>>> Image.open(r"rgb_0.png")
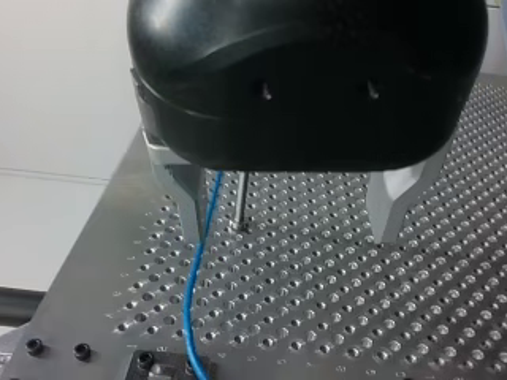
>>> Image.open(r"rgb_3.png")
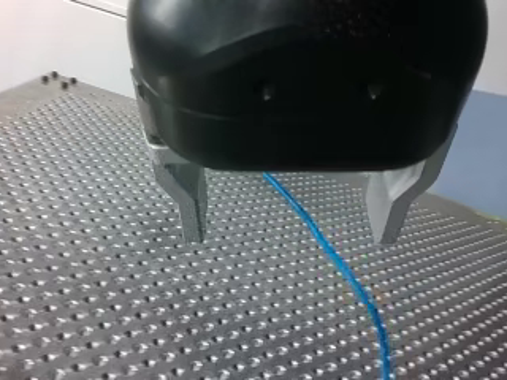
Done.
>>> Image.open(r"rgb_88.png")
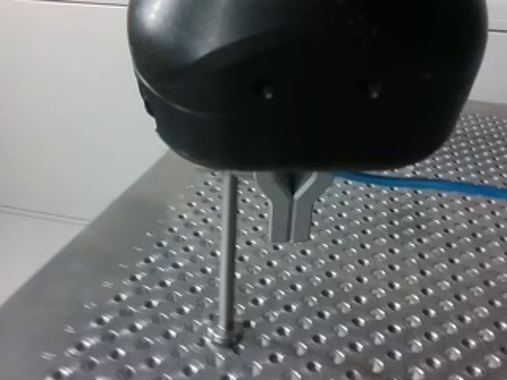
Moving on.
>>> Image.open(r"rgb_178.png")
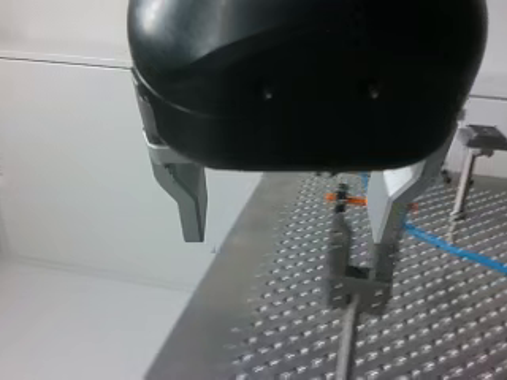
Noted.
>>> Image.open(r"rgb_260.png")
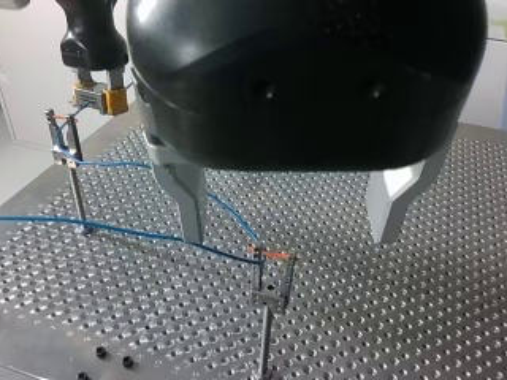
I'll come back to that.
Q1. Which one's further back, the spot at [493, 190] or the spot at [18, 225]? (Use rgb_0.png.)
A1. the spot at [18, 225]

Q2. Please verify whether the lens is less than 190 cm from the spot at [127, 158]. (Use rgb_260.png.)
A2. yep

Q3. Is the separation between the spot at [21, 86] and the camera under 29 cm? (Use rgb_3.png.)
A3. nope

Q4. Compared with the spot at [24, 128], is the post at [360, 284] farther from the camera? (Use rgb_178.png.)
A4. nope

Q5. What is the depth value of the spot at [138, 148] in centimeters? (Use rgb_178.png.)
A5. 137.2 cm

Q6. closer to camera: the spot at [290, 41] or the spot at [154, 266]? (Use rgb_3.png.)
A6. the spot at [290, 41]

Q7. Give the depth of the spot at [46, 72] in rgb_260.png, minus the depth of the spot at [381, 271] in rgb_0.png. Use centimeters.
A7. 136.8 cm

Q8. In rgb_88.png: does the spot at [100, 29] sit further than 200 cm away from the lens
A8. nope

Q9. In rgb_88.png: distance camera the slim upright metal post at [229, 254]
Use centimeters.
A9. 23.7 cm

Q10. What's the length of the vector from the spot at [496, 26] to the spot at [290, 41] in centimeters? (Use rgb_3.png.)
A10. 123.3 cm

